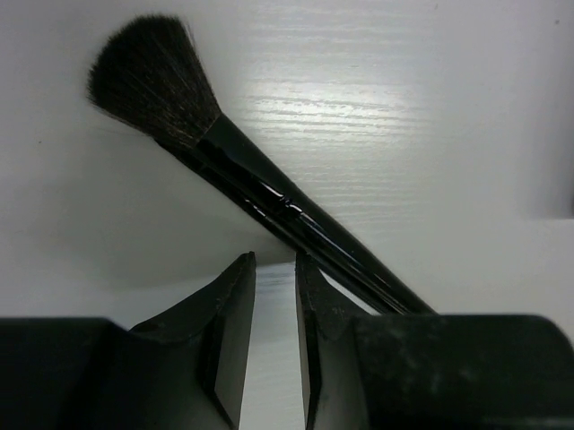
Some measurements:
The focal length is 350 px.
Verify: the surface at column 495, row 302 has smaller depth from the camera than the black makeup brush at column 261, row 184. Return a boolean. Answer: false
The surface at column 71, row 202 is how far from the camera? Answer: 128 mm
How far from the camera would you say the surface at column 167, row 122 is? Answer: 120 mm
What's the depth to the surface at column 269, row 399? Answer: 179 mm
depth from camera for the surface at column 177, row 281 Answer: 147 mm
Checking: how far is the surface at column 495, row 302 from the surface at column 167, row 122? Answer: 188 mm
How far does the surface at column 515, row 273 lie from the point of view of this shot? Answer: 188 mm
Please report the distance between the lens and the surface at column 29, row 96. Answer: 114 mm
